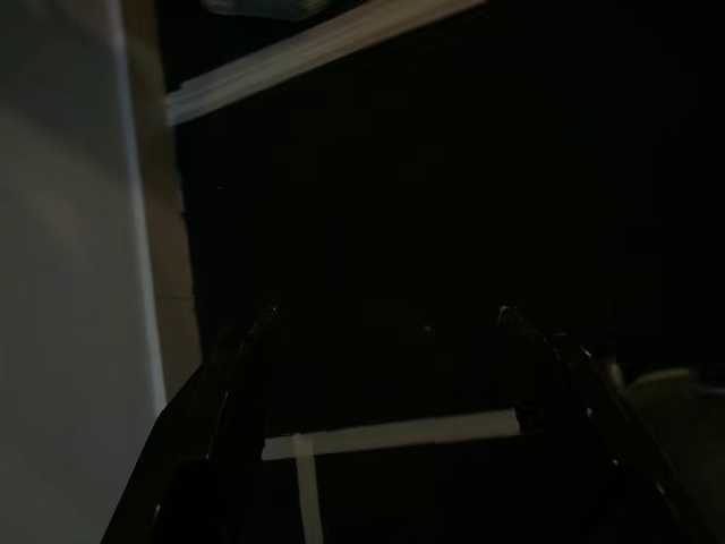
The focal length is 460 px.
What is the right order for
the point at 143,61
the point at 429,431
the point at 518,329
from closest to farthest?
the point at 518,329 < the point at 429,431 < the point at 143,61

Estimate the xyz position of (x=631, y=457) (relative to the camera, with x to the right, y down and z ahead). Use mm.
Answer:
(38, 27, 66)

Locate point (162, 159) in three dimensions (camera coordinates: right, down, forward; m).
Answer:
(-0.351, -0.196, 0.799)

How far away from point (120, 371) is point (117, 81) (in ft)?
1.562

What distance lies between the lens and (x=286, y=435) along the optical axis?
2.241 ft

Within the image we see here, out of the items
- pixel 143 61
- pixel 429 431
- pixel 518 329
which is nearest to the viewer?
pixel 518 329

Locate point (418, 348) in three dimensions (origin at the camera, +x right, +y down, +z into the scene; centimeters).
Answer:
(7.3, 10.5, 63.1)

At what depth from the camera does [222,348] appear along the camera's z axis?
0.087 m

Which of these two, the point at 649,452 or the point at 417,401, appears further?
the point at 417,401

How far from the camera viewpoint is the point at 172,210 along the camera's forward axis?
0.790 metres

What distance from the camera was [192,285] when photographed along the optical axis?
77.6 centimetres

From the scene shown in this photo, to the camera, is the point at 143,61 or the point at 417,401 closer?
the point at 417,401

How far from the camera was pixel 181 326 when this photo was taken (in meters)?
0.738

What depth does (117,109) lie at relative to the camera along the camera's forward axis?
747 mm

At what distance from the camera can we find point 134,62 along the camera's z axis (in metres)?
0.795

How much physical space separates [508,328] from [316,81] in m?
0.720

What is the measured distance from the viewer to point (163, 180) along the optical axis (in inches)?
31.10

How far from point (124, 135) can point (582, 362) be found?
0.825 metres

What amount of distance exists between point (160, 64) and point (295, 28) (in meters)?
0.273

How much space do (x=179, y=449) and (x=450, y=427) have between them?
1.920 feet

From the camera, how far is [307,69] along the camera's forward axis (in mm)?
745

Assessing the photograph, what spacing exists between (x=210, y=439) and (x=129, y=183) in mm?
767
